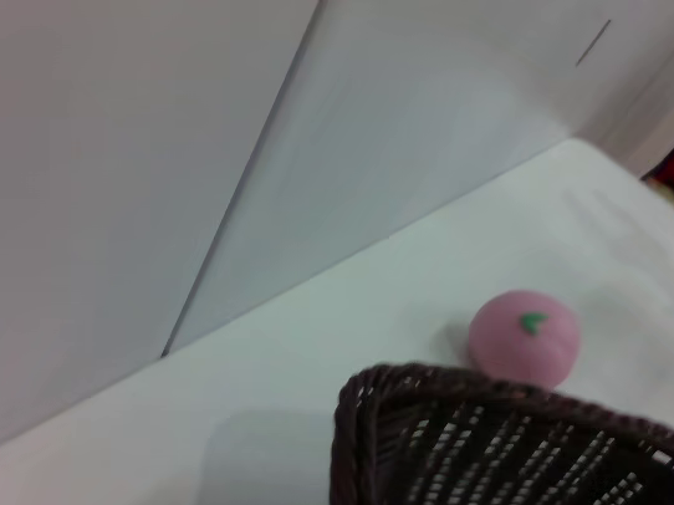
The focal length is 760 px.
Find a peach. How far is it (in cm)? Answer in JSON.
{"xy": [522, 336], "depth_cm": 45.2}
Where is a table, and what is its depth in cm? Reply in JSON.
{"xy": [221, 411], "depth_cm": 38.2}
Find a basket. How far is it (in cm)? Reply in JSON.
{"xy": [507, 498], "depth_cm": 36.7}
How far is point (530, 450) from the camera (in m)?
0.35
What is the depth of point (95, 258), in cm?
27.1
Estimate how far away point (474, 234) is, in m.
0.60
